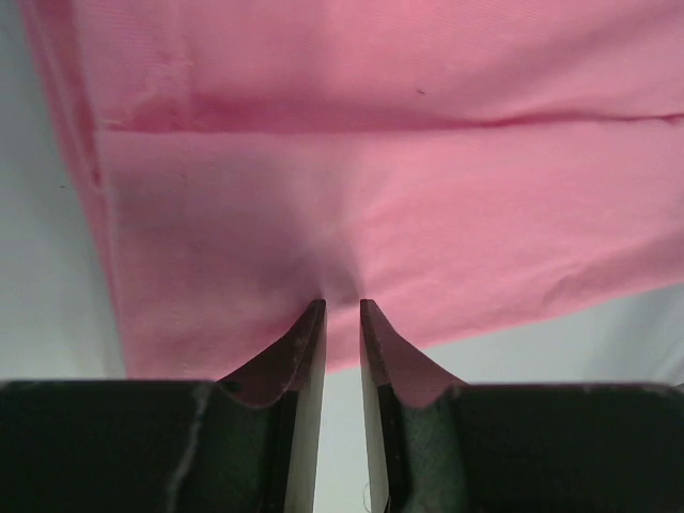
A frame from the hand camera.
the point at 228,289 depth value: 13 centimetres.
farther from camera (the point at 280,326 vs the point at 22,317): The point at 280,326.
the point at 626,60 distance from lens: 14 centimetres.
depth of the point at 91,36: 8 centimetres.
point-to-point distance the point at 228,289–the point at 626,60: 15 centimetres.
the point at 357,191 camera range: 13 centimetres.
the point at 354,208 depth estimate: 13 centimetres.
